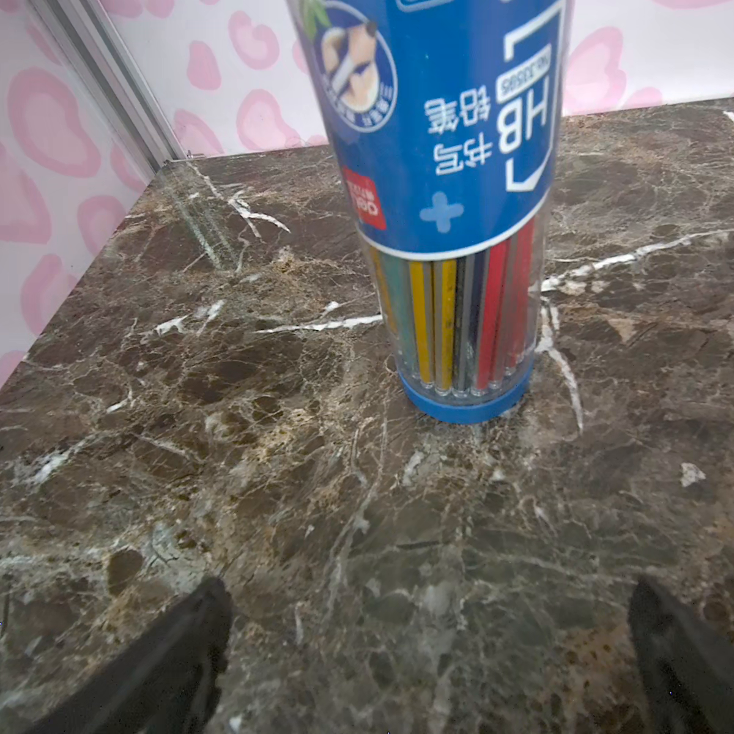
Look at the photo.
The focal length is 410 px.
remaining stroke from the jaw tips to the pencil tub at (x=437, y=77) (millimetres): 37
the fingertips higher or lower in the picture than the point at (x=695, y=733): higher
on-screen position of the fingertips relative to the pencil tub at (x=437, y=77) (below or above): below
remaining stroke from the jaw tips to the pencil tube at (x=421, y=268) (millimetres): 61
